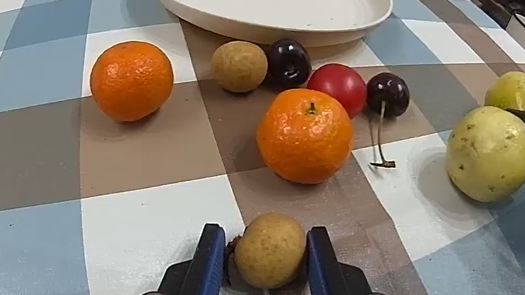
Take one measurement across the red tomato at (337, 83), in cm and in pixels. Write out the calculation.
Real size ≈ 3.5 cm
Edge pixels: (316, 69), (365, 102)
Size in pixels = √((365 − 316)² + (102 − 69)²) = 59 px
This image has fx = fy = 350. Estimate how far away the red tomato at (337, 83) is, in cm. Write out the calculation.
Distance from the camera = focal length × real size / size in pixels = 350 × 3.5 / 59 = 20.8 cm
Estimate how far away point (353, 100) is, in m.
0.20
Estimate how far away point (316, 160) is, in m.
0.16
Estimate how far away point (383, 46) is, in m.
0.29
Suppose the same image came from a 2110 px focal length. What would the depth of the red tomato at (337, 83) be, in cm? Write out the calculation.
Distance from the camera = focal length × real size / size in pixels = 2110 × 3.5 / 59 = 125.2 cm
